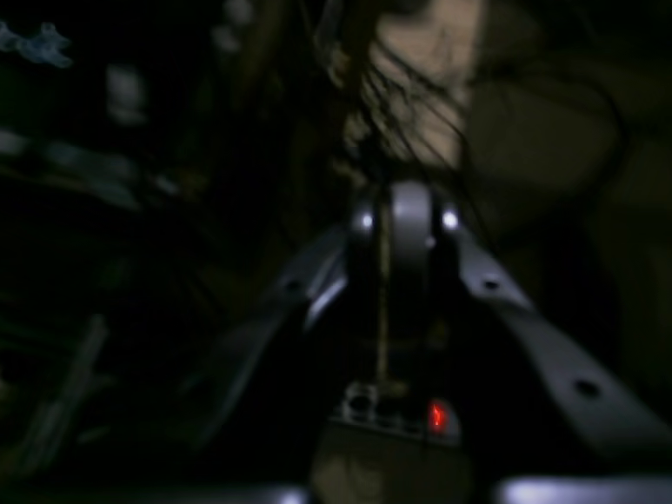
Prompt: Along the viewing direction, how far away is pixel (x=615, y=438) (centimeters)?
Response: 5.2 centimeters

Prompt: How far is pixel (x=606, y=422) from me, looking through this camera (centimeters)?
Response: 5.4 centimeters

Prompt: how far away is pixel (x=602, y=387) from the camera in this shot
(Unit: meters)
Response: 0.060 meters

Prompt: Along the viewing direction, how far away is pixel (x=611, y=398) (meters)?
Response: 0.058 meters

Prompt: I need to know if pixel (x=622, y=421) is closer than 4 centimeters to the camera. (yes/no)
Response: no

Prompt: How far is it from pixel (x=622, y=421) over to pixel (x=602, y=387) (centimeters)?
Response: 0.7 centimeters

